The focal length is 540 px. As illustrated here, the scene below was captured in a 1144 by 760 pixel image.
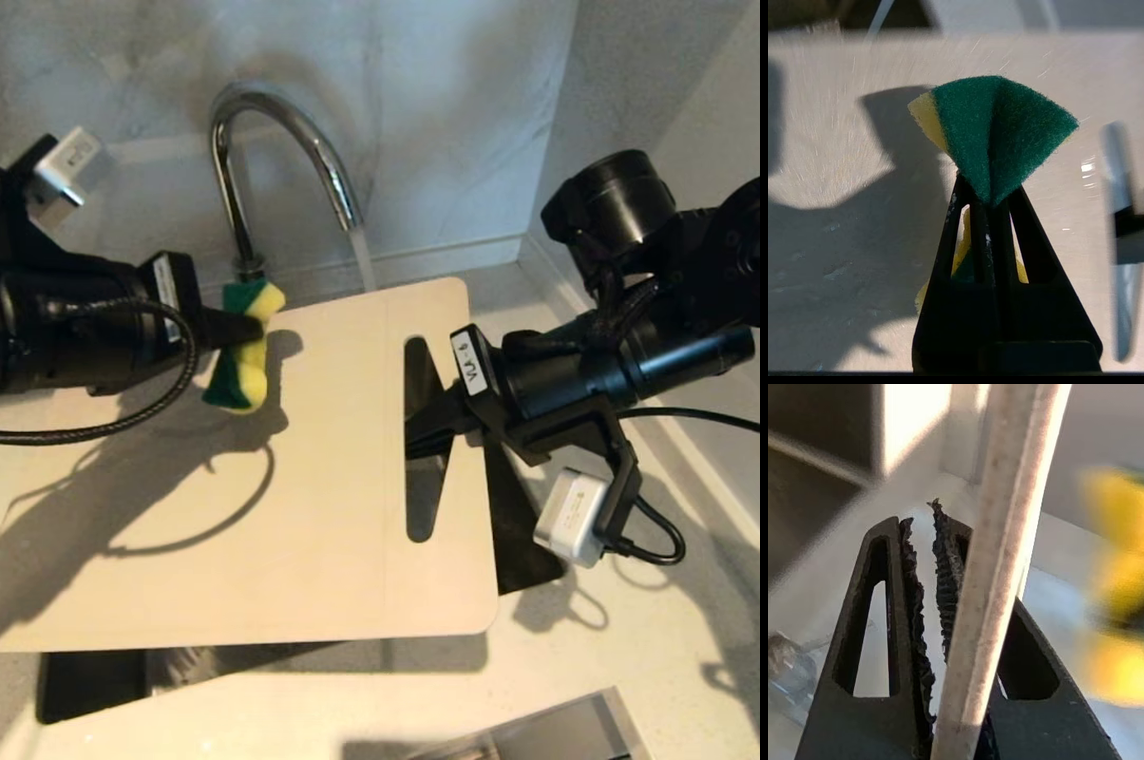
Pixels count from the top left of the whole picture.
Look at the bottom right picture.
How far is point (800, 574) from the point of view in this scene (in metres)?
0.534

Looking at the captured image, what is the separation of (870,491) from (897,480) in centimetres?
5.3

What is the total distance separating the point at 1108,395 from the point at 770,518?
40.7 centimetres

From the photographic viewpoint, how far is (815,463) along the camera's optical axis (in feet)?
2.043

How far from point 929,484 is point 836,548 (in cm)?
23.1

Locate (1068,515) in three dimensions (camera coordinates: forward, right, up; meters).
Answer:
(0.773, 0.151, 0.080)

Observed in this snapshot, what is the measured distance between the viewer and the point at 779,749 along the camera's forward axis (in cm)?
51.2

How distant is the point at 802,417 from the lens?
0.592 metres

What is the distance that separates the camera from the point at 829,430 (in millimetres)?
592

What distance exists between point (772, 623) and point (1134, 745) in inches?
15.45

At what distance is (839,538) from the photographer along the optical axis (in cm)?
57.7

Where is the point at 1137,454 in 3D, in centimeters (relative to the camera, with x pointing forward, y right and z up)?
(66.5, 21.1, 14.1)

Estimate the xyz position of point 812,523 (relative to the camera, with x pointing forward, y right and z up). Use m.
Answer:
(0.573, -0.161, 0.054)

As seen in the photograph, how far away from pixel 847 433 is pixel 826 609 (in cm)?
20.3

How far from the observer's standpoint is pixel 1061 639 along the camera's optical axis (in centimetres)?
65.4

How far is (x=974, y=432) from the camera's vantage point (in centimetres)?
72.8

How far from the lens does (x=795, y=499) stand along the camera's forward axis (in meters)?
0.591
